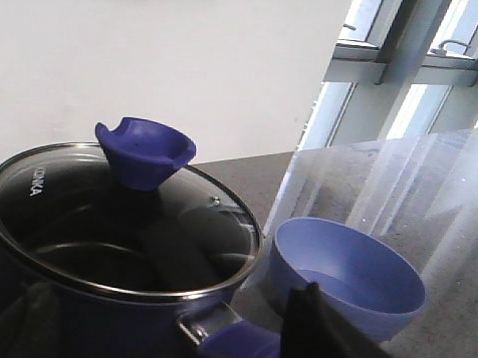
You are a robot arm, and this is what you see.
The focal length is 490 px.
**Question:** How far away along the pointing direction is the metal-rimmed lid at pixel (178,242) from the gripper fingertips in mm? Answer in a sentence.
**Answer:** Measured along the approach axis, the fingertips are short of the metal-rimmed lid by 147 mm.

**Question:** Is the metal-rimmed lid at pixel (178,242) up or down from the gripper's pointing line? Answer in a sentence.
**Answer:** In the end effector's frame, pointing straight at the metal-rimmed lid at pixel (178,242) requires the gripper to move down.

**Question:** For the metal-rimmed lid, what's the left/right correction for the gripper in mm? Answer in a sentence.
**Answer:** The sideways correction needed to align the end effector with the metal-rimmed lid is 4 mm to the right.

